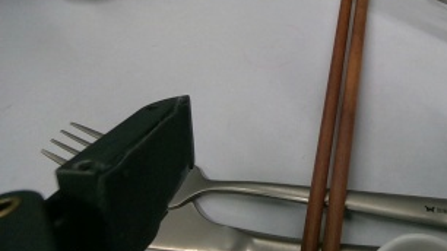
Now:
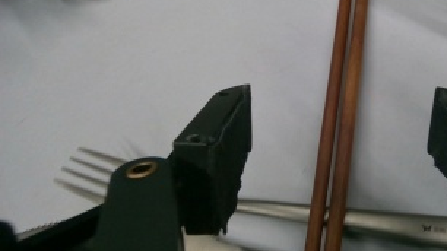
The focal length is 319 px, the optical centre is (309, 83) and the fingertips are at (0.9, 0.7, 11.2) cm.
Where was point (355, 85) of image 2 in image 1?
[356, 77]
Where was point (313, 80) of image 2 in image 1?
[313, 73]
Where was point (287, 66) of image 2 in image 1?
[287, 61]
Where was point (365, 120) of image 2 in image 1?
[366, 111]
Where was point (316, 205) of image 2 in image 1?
[316, 187]
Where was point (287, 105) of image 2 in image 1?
[286, 96]
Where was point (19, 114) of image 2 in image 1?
[6, 99]
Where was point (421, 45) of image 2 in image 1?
[418, 46]
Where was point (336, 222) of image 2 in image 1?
[337, 204]
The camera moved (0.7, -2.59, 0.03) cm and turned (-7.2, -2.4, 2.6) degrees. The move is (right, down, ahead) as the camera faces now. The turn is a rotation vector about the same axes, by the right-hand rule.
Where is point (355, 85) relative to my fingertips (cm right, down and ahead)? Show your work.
In image 1: (356, 77)
Lens distortion: small
Without the rotation = (356, 77) rotated by (7.2, 2.4, -2.6) degrees = (369, 34)
Shift in y = 34 − 85 = -51 px
Pixels from centre = 34 − 83 = -49 px
Depth = (focal length × move down − pixels from centre × move ahead) ÷ shift = (319 × (-2.59) − (-49) × 0.03) ÷ (-51) = (-826.21 − (-1.47)) ÷ (-51) = -824.74 ÷ (-51) = 16.2 cm
Right of the camera = (x − centre x) × depth ÷ focal length = (355 − 309) × 16.2 ÷ 319 = 2.3 cm
Down from the camera = (y − centre y) × depth ÷ focal length = (85 − 83) × 16.2 ÷ 319 = 0.1 cm
From the fingertips = (right, down, depth) − fingertips = (2.3, 0.1, 16.2) − (0.9, 0.7, 11.2) = (1.4, -0.6, 5.0) cm
Between the fingers? no
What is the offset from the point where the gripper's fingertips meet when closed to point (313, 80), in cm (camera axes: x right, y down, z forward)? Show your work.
In image 1: (313, 73)
Lens distortion: small
Without the rotation = (313, 73) rotated by (7.2, 2.4, -2.6) degrees = (325, 32)
Shift in y = 32 − 80 = -48 px
Pixels from centre = 32 − 83 = -51 px
Depth = (focal length × move down − pixels from centre × move ahead) ÷ shift = (319 × (-2.59) − (-51) × 0.03) ÷ (-48) = (-826.21 − (-1.53)) ÷ (-48) = -824.68 ÷ (-48) = 17.2 cm
Right of the camera = (x − centre x) × depth ÷ focal length = (313 − 309) × 17.2 ÷ 319 = 0.2 cm
Down from the camera = (y − centre y) × depth ÷ focal length = (80 − 83) × 17.2 ÷ 319 = -0.2 cm
From the fingertips = (right, down, depth) − fingertips = (0.2, -0.2, 17.2) − (0.9, 0.7, 11.2) = (-0.7, -0.9, 6.0) cm
Between the fingers? no
